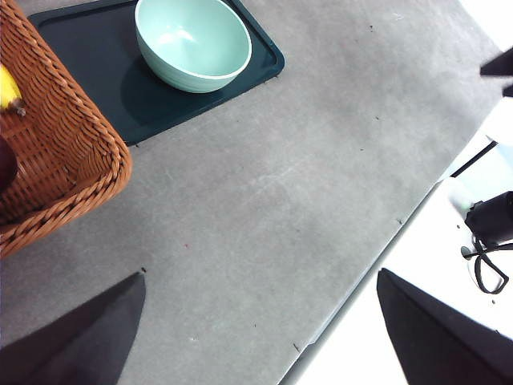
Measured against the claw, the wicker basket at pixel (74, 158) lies left.
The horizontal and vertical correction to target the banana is 19.3 cm left and 3.8 cm up.
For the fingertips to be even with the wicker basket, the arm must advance 19.0 cm.
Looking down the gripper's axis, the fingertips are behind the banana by 18.1 cm.
